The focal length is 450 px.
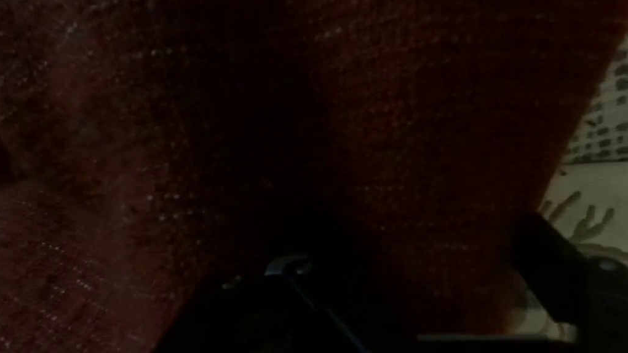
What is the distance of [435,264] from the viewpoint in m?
0.145

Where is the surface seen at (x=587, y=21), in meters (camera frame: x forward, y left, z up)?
(0.130, -0.082, 0.046)

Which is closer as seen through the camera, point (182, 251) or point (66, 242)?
point (182, 251)

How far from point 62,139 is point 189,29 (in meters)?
0.079

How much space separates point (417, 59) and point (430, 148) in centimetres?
2.7

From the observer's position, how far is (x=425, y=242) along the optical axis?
5.72 inches

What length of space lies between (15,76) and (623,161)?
24.8 cm

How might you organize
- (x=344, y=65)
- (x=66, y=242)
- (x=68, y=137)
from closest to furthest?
(x=344, y=65)
(x=68, y=137)
(x=66, y=242)

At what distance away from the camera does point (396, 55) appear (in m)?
0.131

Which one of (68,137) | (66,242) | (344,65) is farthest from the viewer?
(66,242)

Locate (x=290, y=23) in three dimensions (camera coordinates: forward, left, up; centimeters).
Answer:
(14.3, 0.7, 4.8)

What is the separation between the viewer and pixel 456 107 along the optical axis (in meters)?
0.133

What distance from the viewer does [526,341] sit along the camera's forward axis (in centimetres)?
9.2

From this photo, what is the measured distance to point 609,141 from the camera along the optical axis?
19.0 centimetres

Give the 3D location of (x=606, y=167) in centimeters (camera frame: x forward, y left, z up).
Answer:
(19.1, -12.9, 0.4)

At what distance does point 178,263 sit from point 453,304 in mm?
94

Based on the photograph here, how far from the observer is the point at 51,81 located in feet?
0.553

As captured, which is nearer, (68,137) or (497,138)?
(497,138)

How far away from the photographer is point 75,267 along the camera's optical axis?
206 mm

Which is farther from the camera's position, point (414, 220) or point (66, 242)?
point (66, 242)

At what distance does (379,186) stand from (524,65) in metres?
0.057

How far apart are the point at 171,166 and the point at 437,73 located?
0.089m

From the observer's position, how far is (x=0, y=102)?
182 millimetres
